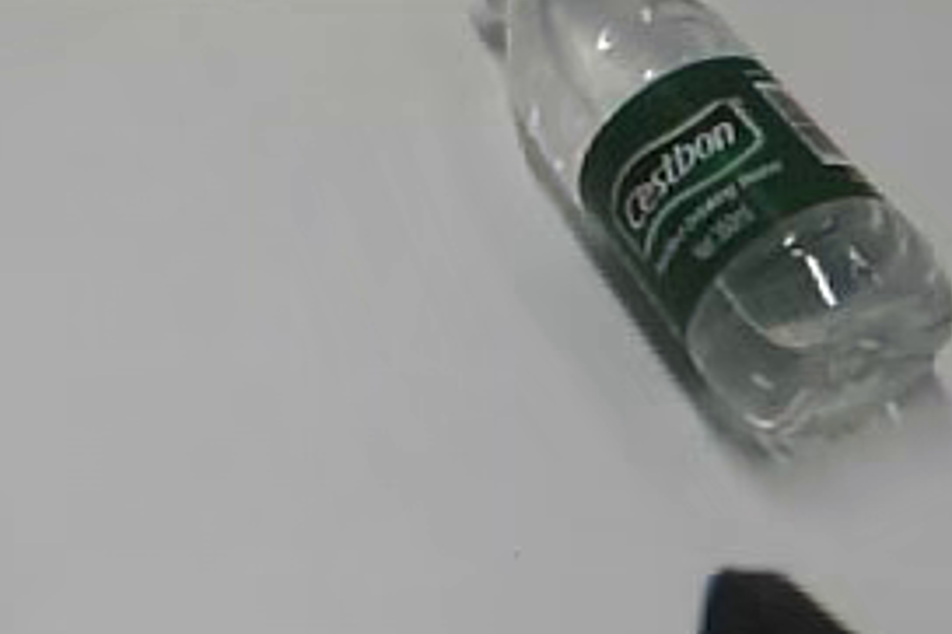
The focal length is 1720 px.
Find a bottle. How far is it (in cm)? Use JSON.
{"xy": [799, 292], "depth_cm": 39.4}
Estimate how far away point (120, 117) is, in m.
0.507
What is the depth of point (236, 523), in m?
0.412
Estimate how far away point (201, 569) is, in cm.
40.4
